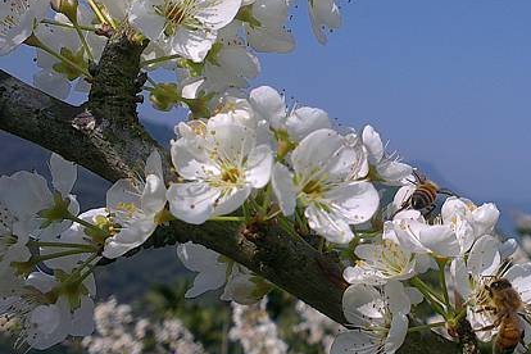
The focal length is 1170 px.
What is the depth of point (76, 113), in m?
0.170
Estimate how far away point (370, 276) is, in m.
0.169
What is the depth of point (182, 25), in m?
0.186
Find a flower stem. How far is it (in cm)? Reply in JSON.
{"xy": [57, 55], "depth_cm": 19.4}
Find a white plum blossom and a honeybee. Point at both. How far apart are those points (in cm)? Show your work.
White plum blossom: at (480, 278), depth ≈ 18.3 cm
Honeybee: at (511, 314), depth ≈ 19.2 cm
Offset in the image plane ≈ 0.9 cm
Depth offset = 19.2 - 18.3 = 0.9 cm
Total distance = sqrt(offset in the image plane^2 + depth offset^2) = sqrt(0.9^2 + 0.9^2) = 1.3 cm
